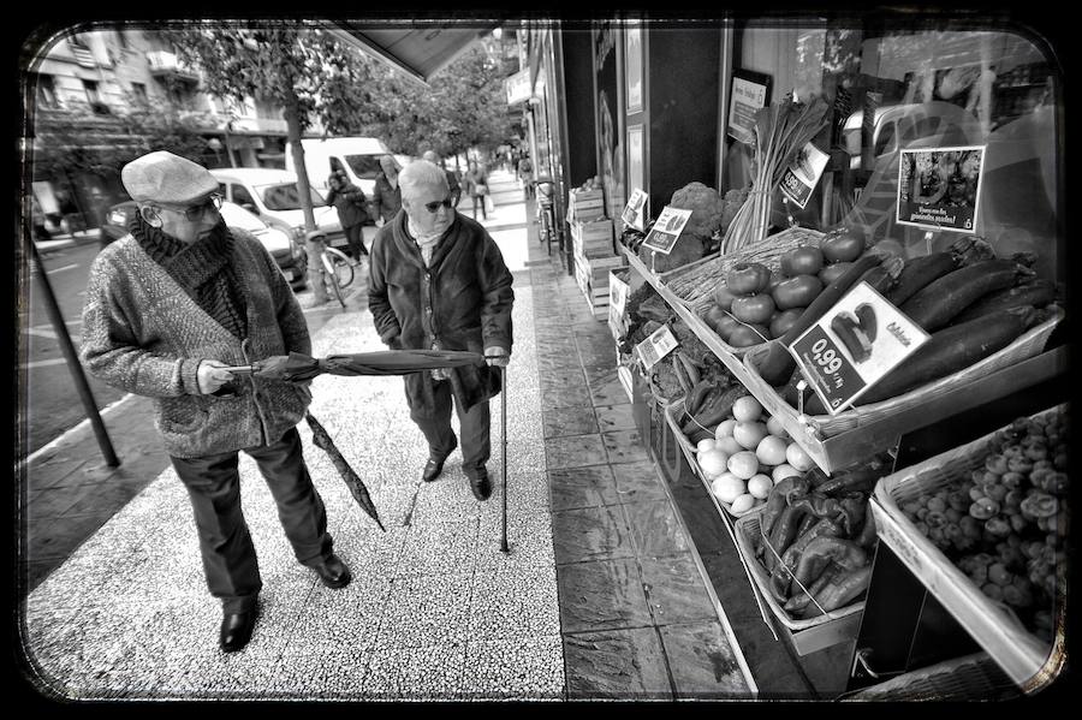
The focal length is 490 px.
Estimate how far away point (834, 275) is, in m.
1.768
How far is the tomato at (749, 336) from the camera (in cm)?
186.7
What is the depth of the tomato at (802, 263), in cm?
186.6
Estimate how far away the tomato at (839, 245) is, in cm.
179.2
